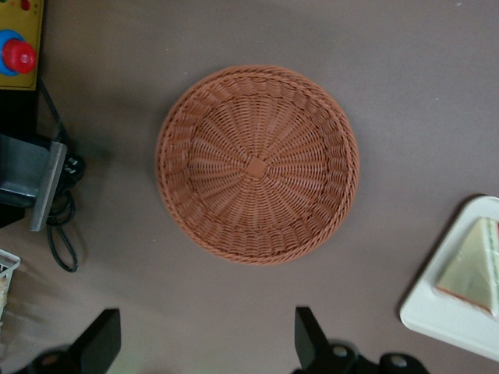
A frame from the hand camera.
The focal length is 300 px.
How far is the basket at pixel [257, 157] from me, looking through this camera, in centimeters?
Maybe 46.8 cm.
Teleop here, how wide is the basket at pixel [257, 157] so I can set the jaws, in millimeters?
About 290 mm.
